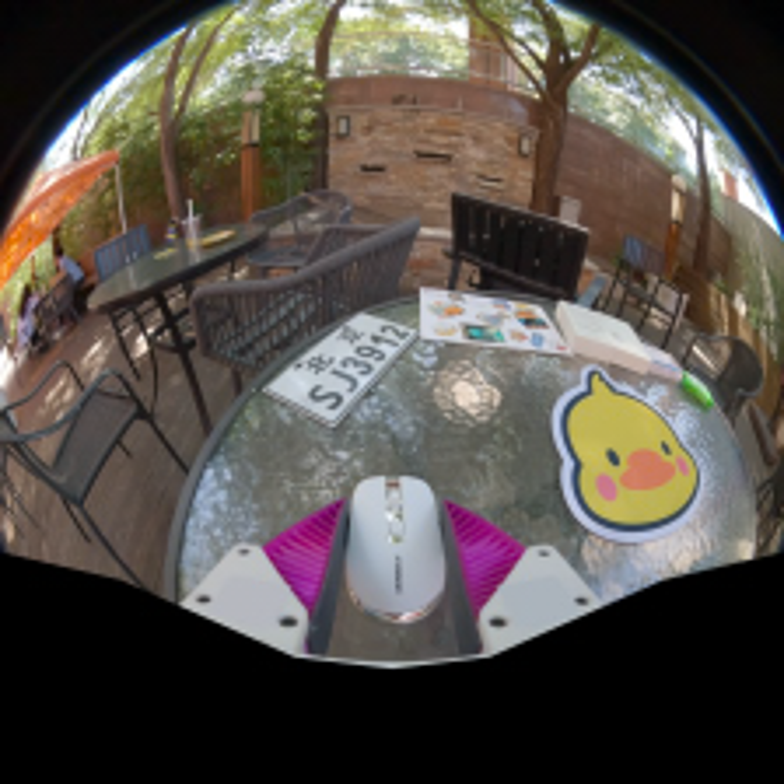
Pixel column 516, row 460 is 0.0 in above the work surface.
